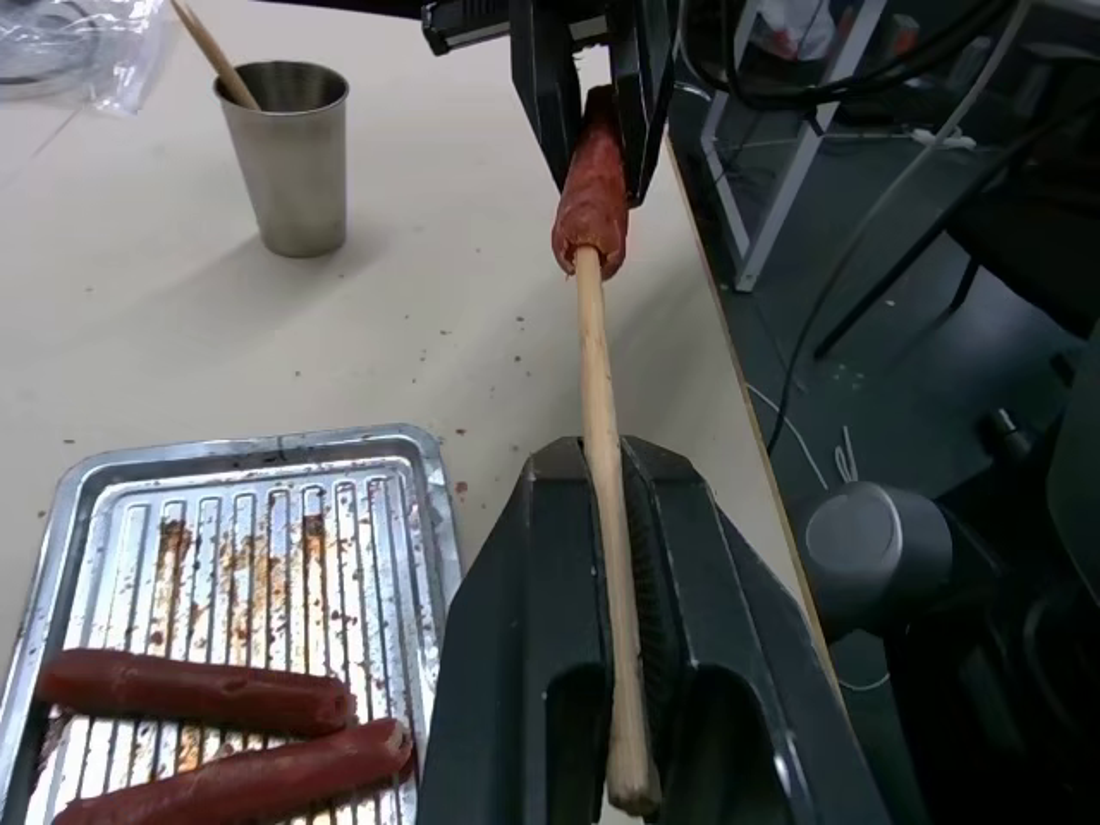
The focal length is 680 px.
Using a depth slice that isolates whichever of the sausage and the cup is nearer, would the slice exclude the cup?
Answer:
yes
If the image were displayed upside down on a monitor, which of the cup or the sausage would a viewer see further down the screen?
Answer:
the cup
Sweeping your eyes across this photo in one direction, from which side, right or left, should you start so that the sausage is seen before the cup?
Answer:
left
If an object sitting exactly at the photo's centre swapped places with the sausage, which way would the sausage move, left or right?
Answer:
right
